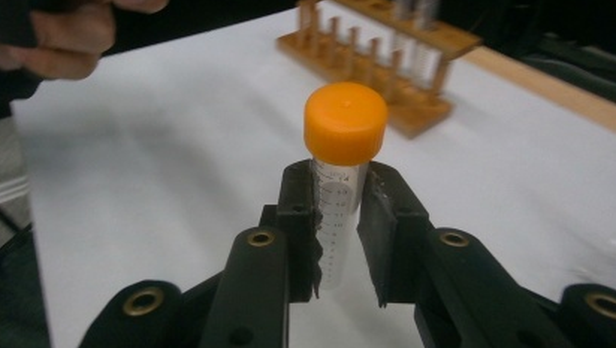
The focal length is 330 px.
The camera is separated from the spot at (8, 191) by 110.8cm.
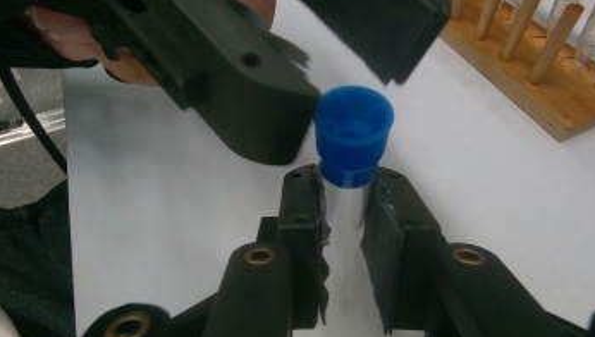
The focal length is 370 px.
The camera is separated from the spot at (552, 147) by 24.8cm.
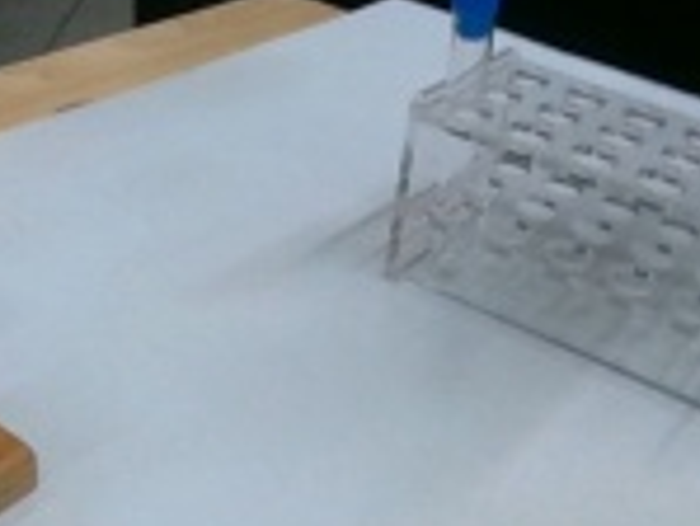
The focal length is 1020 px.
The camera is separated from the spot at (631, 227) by 33.2cm.
